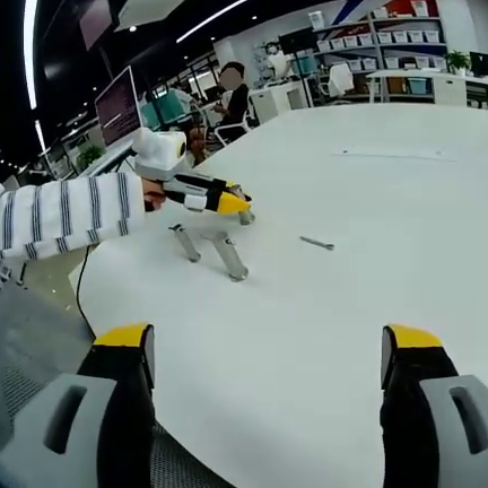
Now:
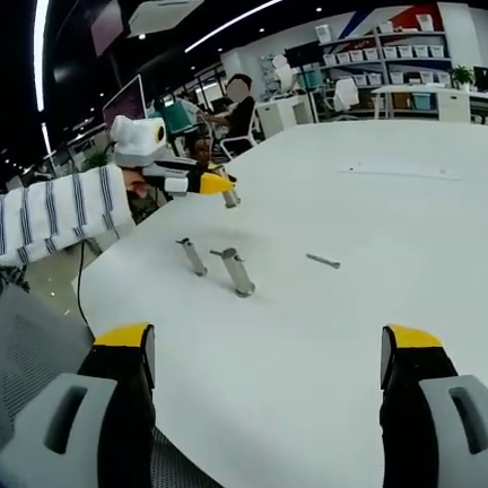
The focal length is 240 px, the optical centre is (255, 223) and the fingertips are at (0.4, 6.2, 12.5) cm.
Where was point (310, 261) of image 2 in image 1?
[304, 243]
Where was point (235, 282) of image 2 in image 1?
[228, 267]
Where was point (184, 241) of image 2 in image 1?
[176, 227]
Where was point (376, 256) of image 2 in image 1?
[371, 238]
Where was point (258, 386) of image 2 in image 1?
[254, 373]
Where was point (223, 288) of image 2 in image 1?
[216, 273]
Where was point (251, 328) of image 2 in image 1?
[245, 313]
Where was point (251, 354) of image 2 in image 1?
[246, 339]
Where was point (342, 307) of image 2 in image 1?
[337, 290]
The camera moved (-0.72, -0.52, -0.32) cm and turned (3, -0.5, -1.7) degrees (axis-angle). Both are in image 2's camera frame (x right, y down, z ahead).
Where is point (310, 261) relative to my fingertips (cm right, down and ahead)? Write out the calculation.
Match in image 1: (304, 243)
Lens distortion: small
With the camera's turn undone = (304, 243) rotated by (-3, 0.5, 1.7) degrees = (306, 257)
Disparity in x = 306 - 310 = -4 px, too small to triangulate
Depth ~ 30.9 cm
Right of the camera ~ 7.3 cm
Down from the camera ~ 5.0 cm
Offset = (right, down, depth) - fingertips = (7.3, 5.0, 30.9) - (0.4, 6.2, 12.5) = (6.9, -1.2, 18.4) cm
Between the fingers? no
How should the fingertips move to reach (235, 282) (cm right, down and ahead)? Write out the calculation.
Match in image 1: (228, 267)
Lens distortion: small
With the camera's turn undone = (228, 267) rotated by (-3, 0.5, 1.7) degrees = (228, 279)
Disparity in x = 228 - 235 = -7 px, too small to triangulate
Depth ~ 28.3 cm
Right of the camera ~ -2.5 cm
Down from the camera ~ 7.2 cm
Offset = (right, down, depth) - fingertips = (-2.5, 7.2, 28.3) - (0.4, 6.2, 12.5) = (-2.9, 1.0, 15.8) cm
Between the fingers? no
